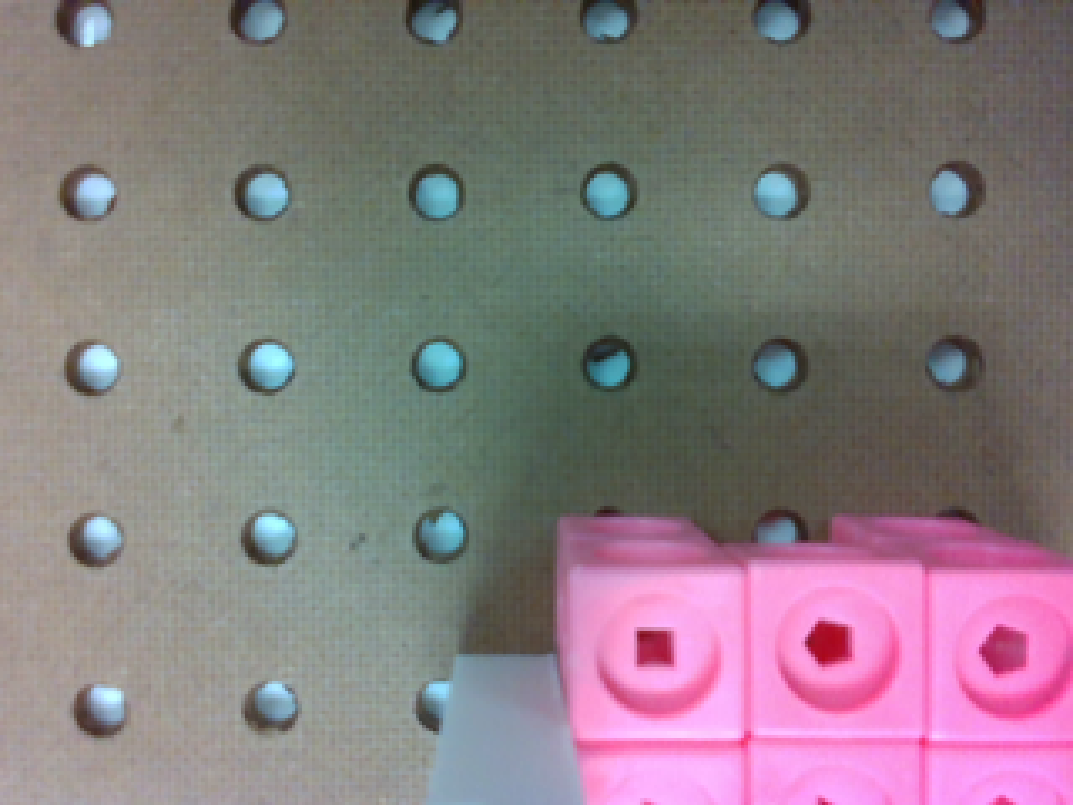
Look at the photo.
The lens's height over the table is 15.2 centimetres.
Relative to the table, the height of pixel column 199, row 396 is 0.0 centimetres.
